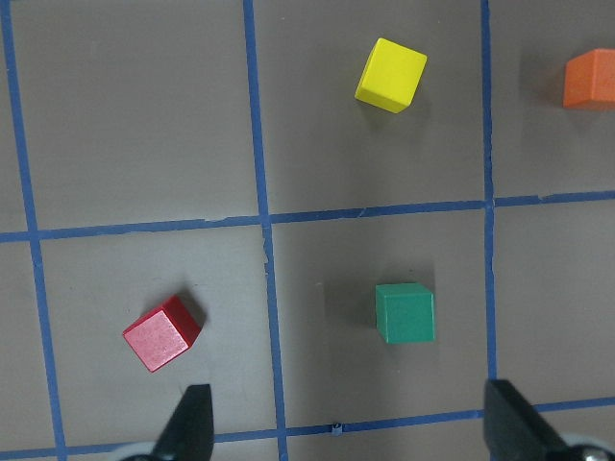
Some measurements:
Question: I need to know if pixel column 516, row 147 is closer than 95 centimetres to the camera. Return a boolean.
Answer: True

Question: Estimate how far from the lens pixel column 539, row 36 is. No need to be exact.
Answer: Roughly 47 centimetres

Question: i need the depth for pixel column 25, row 328
No need to be exact.
Answer: Roughly 47 centimetres

Question: Find out if pixel column 414, row 371 is farther than 40 centimetres from the camera
Return a boolean.
Answer: True

